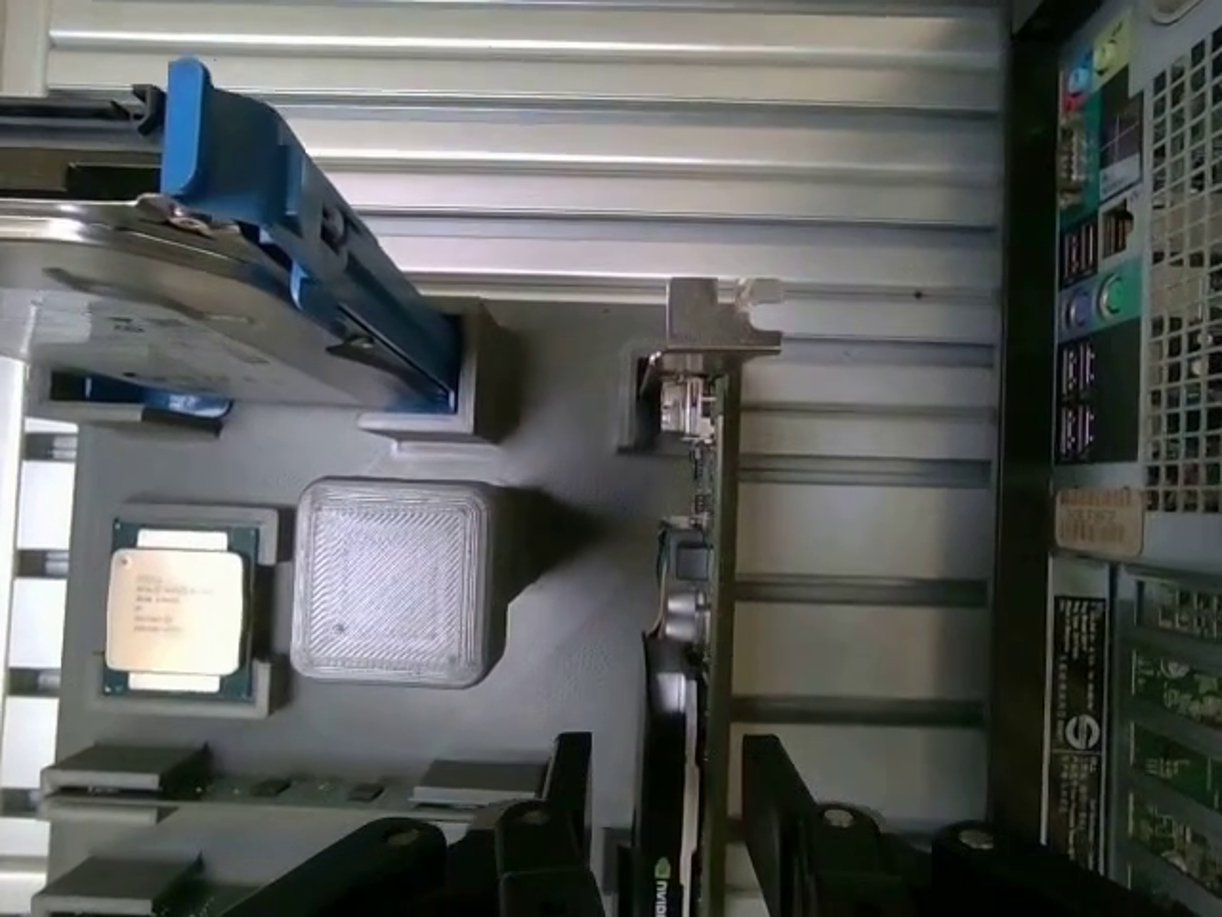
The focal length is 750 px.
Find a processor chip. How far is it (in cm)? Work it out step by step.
Location: (176, 602)
Edges: (107, 609), (242, 614)
Size in the image = √((242 − 107)² + (614 − 609)²) = 135 px
Real size ≈ 4.3 cm
Distance from the camera = focal length × real size / size in the image = 750 × 4.3 / 135 = 23.9 cm
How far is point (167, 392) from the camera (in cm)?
23.1
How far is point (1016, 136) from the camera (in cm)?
23.3
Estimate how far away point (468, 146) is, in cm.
25.8
